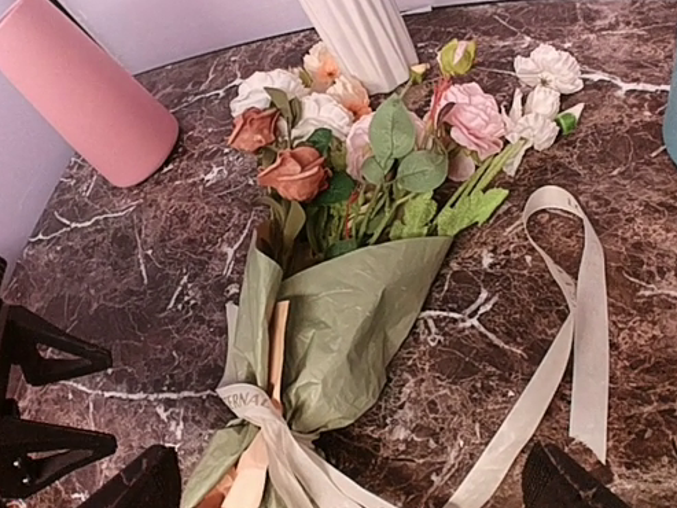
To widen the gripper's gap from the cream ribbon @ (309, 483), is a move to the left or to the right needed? right
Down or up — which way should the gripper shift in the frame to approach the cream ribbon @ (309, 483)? down
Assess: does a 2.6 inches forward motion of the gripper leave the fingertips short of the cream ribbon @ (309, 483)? Yes.
